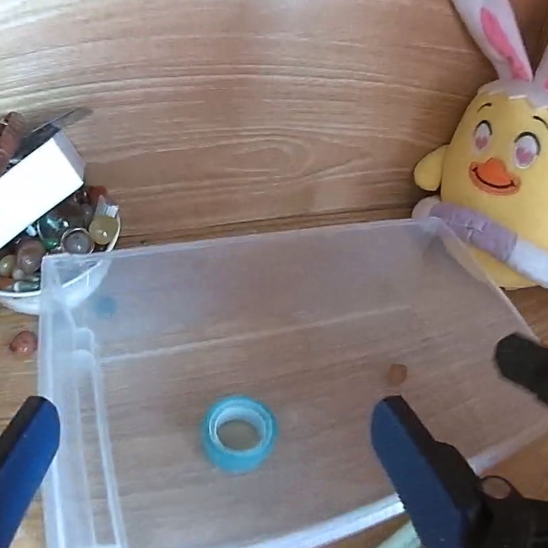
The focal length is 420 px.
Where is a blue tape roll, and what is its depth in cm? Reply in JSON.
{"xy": [229, 410], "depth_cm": 21.4}
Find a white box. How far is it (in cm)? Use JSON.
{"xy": [44, 178], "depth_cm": 21.4}
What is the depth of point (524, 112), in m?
0.23
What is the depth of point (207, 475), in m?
0.21
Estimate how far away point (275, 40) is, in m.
0.26
